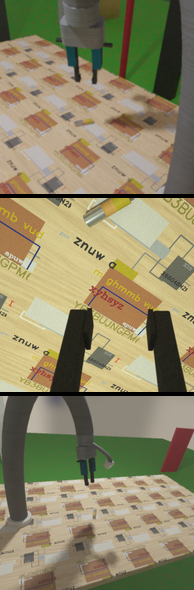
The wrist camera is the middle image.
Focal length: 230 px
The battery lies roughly 0.145 meters from the fingertips.
